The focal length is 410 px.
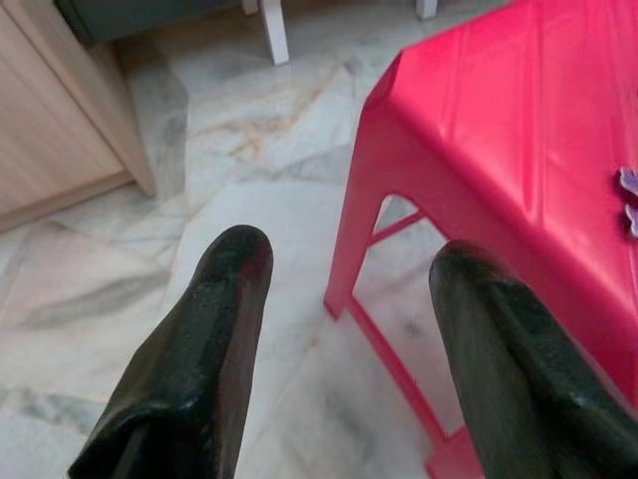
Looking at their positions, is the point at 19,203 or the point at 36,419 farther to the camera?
the point at 19,203

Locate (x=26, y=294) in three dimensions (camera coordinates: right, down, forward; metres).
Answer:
(-0.530, 0.099, 0.716)

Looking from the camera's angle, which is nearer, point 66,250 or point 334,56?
point 66,250

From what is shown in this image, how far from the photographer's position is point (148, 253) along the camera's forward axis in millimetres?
741

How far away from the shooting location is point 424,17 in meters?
1.028

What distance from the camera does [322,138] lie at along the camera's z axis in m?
0.854

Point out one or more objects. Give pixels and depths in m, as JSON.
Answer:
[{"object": "stool", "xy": [498, 119], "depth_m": 0.234}]

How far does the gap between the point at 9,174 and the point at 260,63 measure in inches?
23.37

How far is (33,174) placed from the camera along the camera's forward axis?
0.649 m

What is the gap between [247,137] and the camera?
34.14 inches

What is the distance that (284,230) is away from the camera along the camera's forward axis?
0.746m

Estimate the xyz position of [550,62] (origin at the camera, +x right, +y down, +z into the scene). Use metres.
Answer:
(0.149, -0.115, 0.260)

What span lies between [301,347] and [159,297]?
264mm

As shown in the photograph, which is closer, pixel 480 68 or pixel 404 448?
pixel 480 68

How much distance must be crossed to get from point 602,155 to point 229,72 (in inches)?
36.29

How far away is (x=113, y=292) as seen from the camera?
706mm

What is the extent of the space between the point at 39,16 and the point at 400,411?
2.401 ft

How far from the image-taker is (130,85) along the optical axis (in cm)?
97.0
